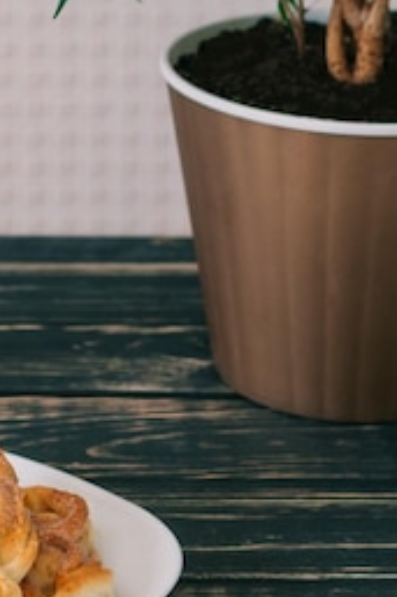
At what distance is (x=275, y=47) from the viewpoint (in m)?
1.30

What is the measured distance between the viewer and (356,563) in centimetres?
108

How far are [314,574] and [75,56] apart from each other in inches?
24.3

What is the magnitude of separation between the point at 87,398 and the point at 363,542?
0.27m

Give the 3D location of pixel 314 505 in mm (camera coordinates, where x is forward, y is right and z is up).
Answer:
(1147, 74, -132)

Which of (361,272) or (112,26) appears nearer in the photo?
(361,272)

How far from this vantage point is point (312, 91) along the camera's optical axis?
4.00 ft

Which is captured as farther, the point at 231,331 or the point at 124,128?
the point at 124,128

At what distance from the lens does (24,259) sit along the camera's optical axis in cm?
154

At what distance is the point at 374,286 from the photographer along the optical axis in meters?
1.21

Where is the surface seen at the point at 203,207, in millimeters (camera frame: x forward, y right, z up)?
(1245, 3, 64)

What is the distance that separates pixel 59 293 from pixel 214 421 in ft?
0.86

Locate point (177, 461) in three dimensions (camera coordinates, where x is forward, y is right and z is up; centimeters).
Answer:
(120, -1, -11)

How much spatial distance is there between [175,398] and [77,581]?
0.35 m

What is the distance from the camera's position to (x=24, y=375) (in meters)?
1.32

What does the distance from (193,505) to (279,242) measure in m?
0.19

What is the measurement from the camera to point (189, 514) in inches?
44.6

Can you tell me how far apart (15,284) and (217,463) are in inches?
13.9

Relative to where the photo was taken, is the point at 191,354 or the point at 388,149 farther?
the point at 191,354

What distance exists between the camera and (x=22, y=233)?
160 cm

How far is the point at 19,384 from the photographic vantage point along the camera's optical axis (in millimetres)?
1306
